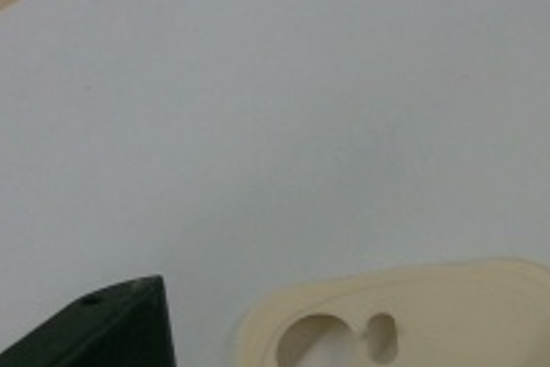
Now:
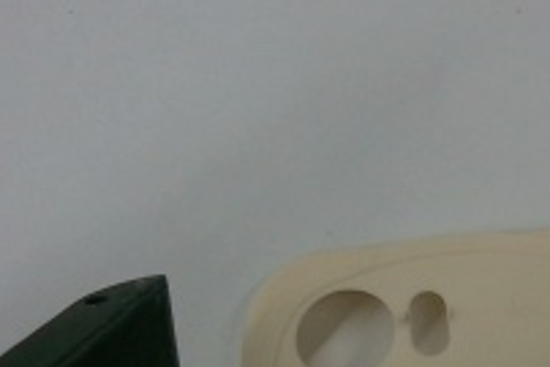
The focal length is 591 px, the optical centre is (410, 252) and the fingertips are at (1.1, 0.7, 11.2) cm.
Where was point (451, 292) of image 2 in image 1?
[401, 313]
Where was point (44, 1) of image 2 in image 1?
[66, 72]
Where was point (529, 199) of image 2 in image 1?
[471, 236]
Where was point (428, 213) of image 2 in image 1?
[387, 249]
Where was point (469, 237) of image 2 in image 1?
[417, 269]
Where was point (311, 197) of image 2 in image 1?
[290, 238]
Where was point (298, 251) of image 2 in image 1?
[279, 284]
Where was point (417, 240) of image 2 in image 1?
[375, 272]
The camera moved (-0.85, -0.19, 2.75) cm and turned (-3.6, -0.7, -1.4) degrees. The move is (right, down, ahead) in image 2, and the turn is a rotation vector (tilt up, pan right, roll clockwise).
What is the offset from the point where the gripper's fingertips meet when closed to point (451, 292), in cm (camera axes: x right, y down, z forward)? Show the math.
Match in image 1: (401, 313)
Lens distortion: small
Corrected for the turn = (401, 313) rotated by (3.6, 0.7, 1.4) degrees = (407, 276)
Disparity in x = 407 - 451 = -44 px
Pixels from centre = 407 - 410 = -3 px
Depth = (focal length * move right - pixels from centre * move ahead) / disparity = (591 * (-0.85) - (-3) * 2.75) / (-44) = (-502.35 - (-8.25)) / (-44) = -494.1 / (-44) = 11.2 cm
Right of the camera = (x - centre x) * depth / focal length = (451 - 410) * 11.2 / 591 = 0.8 cm
Down from the camera = (y - centre y) * depth / focal length = (292 - 252) * 11.2 / 591 = 0.8 cm
From the fingertips = (right, down, depth) - fingertips = (0.8, 0.8, 11.2) - (1.1, 0.7, 11.2) = (-0.3, 0.1, 0.0) cm
Between the fingers? yes
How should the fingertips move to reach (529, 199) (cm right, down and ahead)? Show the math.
Match in image 1: (471, 236)
Lens distortion: small
Corrected for the turn = (471, 236) rotated by (3.6, 0.7, 1.4) degrees = (479, 200)
Disparity in x = 479 - 529 = -50 px
Pixels from centre = 479 - 410 = 69 px
Depth = (focal length * move right - pixels from centre * move ahead) / disparity = (591 * (-0.85) - 69 * 2.75) / (-50) = (-502.35 - 189.75) / (-50) = -692.1 / (-50) = 13.8 cm
Right of the camera = (x - centre x) * depth / focal length = (529 - 410) * 13.8 / 591 = 2.8 cm
Down from the camera = (y - centre y) * depth / focal length = (199 - 252) * 13.8 / 591 = -1.2 cm
From the fingertips = (right, down, depth) - fingertips = (2.8, -1.2, 13.8) - (1.1, 0.7, 11.2) = (1.7, -1.9, 2.6) cm
Between the fingers? no
